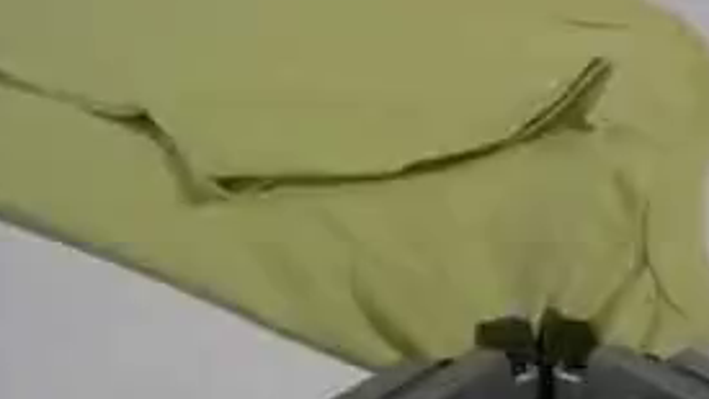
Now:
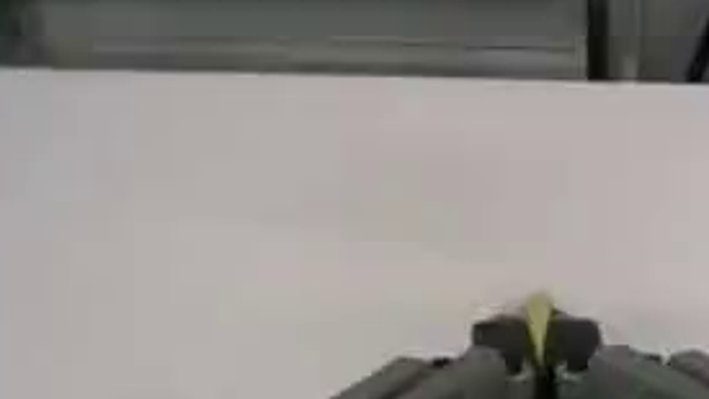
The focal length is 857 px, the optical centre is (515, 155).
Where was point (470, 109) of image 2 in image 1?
out of view
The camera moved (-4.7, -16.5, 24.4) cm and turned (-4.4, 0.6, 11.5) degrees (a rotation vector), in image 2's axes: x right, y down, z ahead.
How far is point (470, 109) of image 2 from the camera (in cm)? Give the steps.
Same point in image 1: out of view, so can't triangulate
Estimated depth ~ 31.0 cm
